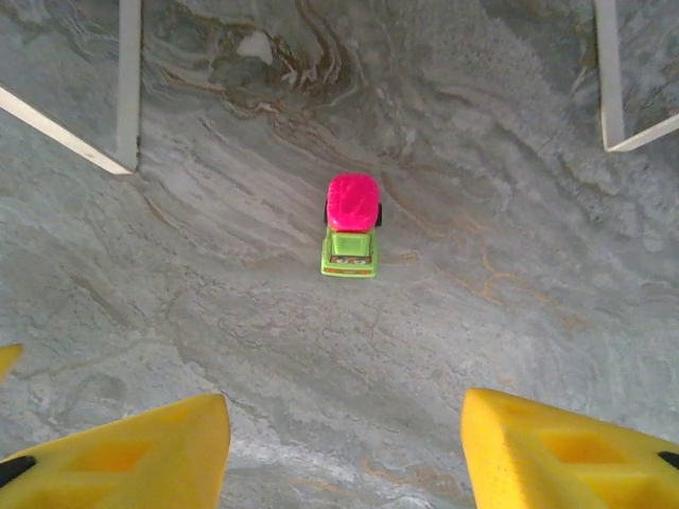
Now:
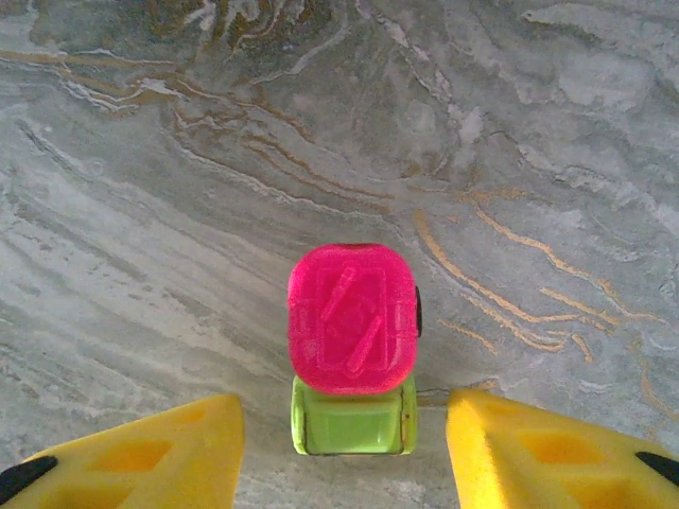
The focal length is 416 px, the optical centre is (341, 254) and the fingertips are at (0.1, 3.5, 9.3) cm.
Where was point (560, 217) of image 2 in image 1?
[450, 180]
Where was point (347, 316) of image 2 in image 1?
[351, 198]
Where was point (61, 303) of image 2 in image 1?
[211, 204]
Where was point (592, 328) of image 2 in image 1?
[461, 231]
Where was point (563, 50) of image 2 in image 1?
[455, 106]
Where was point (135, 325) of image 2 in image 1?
[247, 216]
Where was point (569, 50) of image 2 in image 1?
[457, 106]
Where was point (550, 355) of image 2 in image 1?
[442, 243]
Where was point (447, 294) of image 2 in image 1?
[395, 211]
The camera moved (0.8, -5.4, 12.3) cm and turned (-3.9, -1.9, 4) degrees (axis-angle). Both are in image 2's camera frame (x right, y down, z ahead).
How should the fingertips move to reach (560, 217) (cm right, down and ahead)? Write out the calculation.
Same point in image 1: (450, 180)
Lens distortion: small
Without the rotation = (450, 180) rotated by (3.9, 1.9, -4) degrees = (460, 141)
Disparity in x = 460 - 560 = -100 px
Pixels from centre = 460 - 341 = 119 px
Depth = (focal length * move right - pixels from centre * move ahead) / disparity = (416 * 0.8 - 119 * 12.3) / (-100) = (332.8 - 1463.7) / (-100) = -1130.9 / (-100) = 11.3 cm
Right of the camera = (x - centre x) * depth / focal length = (560 - 341) * 11.3 / 416 = 5.9 cm
Down from the camera = (y - centre y) * depth / focal length = (217 - 254) * 11.3 / 416 = -1.0 cm
From the fingertips = (right, down, depth) - fingertips = (5.9, -1.0, 11.3) - (0.1, 3.5, 9.3) = (5.8, -4.5, 2.0) cm
Between the fingers? no
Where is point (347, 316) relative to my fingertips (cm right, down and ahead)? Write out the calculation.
Same point in image 1: (351, 198)
Lens distortion: small
Without the rotation = (351, 198) rotated by (3.9, 1.9, -4) degrees = (360, 168)
Disparity in y = 168 - 316 = -148 px
Pixels from centre = 168 - 254 = -86 px
Depth = (focal length * move down - pixels from centre * move ahead) / disparity = (416 * (-5.4) - (-86) * 12.3) / (-148) = (-2246.4 - (-1057.8)) / (-148) = -1188.6 / (-148) = 8.0 cm
Right of the camera = (x - centre x) * depth / focal length = (347 - 341) * 8.0 / 416 = 0.1 cm
Down from the camera = (y - centre y) * depth / focal length = (316 - 254) * 8.0 / 416 = 1.2 cm
From the fingertips = (right, down, depth) - fingertips = (0.1, 1.2, 8.0) - (0.1, 3.5, 9.3) = (0.0, -2.3, -1.3) cm
Between the fingers? no
